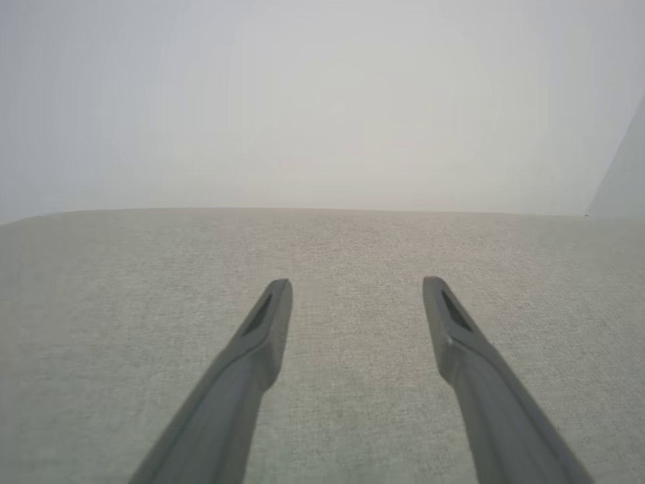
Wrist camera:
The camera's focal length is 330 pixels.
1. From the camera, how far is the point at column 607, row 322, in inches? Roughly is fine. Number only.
10
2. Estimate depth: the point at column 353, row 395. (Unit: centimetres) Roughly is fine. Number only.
20
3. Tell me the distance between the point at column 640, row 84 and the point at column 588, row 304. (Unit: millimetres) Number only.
575
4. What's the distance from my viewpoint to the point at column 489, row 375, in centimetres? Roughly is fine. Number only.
7
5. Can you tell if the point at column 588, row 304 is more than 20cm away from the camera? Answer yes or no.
yes
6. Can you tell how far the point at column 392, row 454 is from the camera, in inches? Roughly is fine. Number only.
7
